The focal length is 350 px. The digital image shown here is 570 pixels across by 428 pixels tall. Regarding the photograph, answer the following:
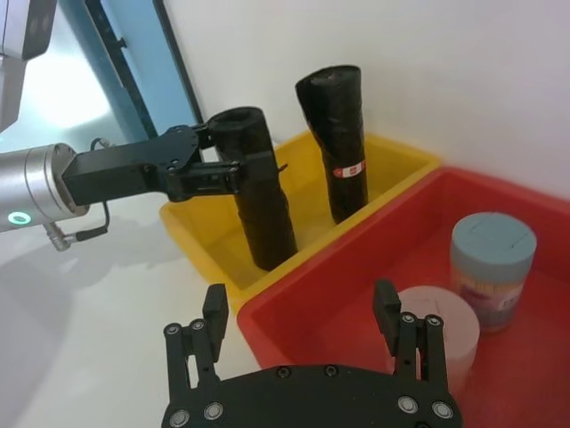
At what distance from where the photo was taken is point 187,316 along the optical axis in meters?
0.345

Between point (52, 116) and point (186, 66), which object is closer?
point (186, 66)

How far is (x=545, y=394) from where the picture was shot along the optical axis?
0.731 ft

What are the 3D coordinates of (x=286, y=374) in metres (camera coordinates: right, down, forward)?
(0.000, 0.051, 0.111)

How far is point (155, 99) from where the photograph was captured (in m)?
1.214

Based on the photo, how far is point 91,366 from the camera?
326 mm

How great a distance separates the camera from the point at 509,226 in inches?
9.30

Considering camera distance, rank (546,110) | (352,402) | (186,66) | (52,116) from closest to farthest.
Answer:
(352,402)
(546,110)
(186,66)
(52,116)

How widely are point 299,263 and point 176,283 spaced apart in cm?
17.5

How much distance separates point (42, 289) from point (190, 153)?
31.7 cm

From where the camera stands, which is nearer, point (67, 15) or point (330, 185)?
point (330, 185)

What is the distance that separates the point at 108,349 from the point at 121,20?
3.580ft

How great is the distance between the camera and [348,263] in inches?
11.37

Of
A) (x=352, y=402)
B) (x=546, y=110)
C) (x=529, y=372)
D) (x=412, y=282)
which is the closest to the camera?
(x=352, y=402)

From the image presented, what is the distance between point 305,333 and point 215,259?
15.0cm

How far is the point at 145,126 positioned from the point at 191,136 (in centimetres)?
135.2

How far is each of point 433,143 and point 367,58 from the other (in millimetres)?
115

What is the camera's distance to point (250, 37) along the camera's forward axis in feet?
1.684

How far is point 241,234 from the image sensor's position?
1.378 ft

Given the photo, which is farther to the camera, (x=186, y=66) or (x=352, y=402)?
(x=186, y=66)

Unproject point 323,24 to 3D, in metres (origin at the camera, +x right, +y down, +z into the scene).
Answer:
(0.042, -0.216, 0.396)

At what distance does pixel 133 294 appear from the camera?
0.384 meters

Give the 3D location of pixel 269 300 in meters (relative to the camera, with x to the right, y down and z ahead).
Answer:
(-0.012, 0.062, 0.249)
